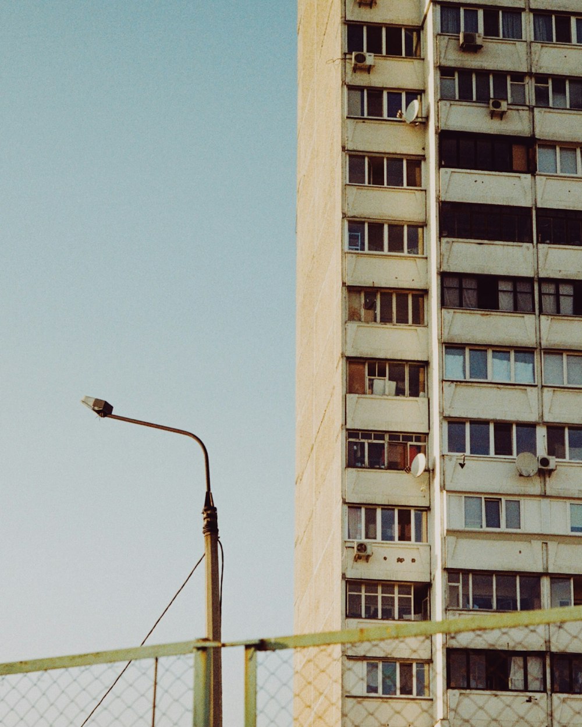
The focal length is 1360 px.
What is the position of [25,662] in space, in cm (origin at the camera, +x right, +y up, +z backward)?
(-156, -175, -796)

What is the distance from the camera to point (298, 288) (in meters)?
59.6

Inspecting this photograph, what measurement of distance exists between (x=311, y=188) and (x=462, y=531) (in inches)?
722

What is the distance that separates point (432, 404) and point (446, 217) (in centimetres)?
674

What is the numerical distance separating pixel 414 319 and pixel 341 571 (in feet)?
31.2

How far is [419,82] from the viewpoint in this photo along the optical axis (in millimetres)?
50219

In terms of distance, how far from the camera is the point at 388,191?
49594mm

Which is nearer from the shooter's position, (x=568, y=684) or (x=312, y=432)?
(x=568, y=684)

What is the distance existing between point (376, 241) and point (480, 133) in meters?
5.36

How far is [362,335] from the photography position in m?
47.9

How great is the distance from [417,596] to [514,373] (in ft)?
27.4

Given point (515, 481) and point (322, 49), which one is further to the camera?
point (322, 49)

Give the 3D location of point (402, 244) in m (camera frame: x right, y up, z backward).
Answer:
(4.04, 4.32, -49.16)

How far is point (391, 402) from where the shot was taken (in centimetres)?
4731

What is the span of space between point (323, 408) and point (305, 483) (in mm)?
4924

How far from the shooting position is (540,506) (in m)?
45.4

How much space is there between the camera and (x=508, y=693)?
43.4m

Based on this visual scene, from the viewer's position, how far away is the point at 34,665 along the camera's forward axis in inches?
312

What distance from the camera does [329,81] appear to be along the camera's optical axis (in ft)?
174

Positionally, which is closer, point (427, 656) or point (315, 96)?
point (427, 656)

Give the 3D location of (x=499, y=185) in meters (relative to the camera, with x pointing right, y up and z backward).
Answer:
(7.41, 6.34, -48.28)
